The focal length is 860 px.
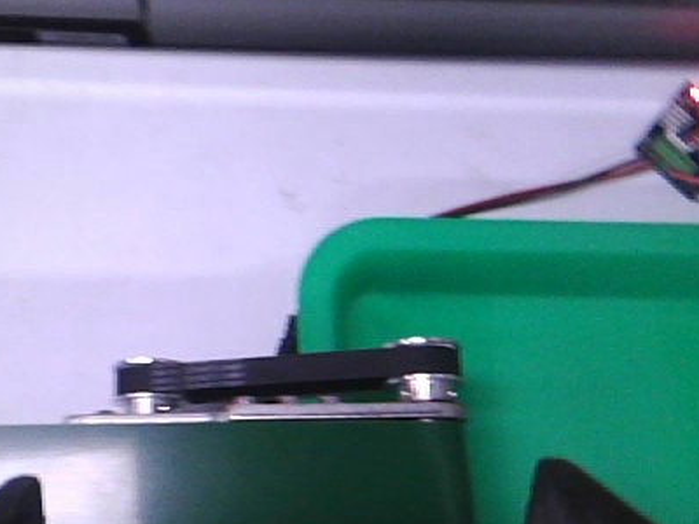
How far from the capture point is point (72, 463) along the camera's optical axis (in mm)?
254

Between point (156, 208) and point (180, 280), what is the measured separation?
3.5 centimetres

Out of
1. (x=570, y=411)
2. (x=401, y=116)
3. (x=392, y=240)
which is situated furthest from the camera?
(x=401, y=116)

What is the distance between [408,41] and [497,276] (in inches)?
4.81

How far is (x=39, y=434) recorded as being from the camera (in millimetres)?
255

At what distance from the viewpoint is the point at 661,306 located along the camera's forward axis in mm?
385

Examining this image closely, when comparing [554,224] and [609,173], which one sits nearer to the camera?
[554,224]

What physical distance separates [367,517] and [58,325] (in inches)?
5.80

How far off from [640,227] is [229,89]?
186mm

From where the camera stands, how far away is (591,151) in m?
0.409

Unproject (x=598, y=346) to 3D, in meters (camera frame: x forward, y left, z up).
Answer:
(0.374, -0.105, -0.036)

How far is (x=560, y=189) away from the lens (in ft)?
1.303

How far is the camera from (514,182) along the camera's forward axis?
39.6cm

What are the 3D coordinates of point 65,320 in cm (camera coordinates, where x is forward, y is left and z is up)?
(33.3, 11.2, -2.3)

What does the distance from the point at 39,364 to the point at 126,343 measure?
3.4cm

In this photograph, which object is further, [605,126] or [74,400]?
[605,126]

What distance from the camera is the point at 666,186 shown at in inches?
16.05

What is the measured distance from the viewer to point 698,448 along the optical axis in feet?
1.204

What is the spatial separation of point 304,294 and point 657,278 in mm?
154

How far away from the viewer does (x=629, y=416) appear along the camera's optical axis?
0.367 metres

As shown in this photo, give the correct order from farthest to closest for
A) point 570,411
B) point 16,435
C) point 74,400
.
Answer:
point 570,411
point 74,400
point 16,435

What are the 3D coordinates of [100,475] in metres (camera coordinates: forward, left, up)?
(0.254, 0.075, -0.065)

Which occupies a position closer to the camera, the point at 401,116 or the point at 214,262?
the point at 214,262
